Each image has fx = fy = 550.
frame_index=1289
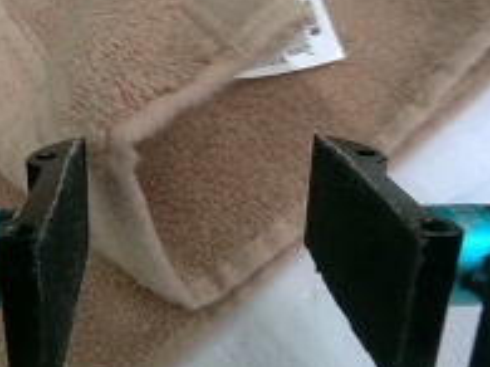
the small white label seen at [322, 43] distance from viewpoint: 19.3 centimetres
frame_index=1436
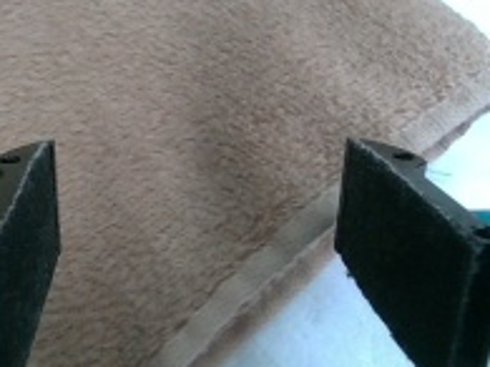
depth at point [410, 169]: 9.0 centimetres
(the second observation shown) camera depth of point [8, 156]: 8.6 centimetres
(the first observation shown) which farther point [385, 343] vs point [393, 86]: Point [393, 86]
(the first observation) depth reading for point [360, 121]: 18.1 centimetres
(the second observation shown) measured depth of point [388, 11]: 14.7 centimetres
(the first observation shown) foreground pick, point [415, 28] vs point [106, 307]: Point [106, 307]
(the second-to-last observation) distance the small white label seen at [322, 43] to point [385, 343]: 12.9 centimetres
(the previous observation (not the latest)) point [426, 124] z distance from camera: 18.2 centimetres
